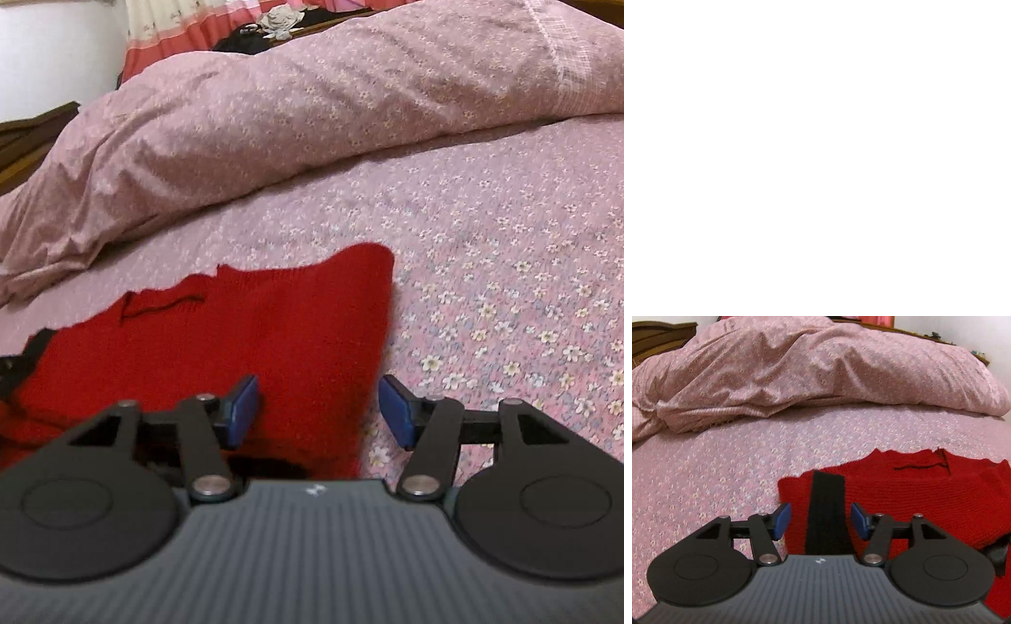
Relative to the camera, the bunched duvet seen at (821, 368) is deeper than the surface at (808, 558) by 10.0 inches.
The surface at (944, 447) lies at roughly 12.0 inches from the camera.
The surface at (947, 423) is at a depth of 14.4 inches.
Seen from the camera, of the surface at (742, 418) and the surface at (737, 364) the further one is the surface at (742, 418).
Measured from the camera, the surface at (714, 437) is 12.6 inches away.
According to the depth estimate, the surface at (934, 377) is 14.3 inches from the camera.
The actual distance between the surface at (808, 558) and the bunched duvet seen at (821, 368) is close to 13.4 inches.
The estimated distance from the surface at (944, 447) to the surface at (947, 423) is 4.7 inches.
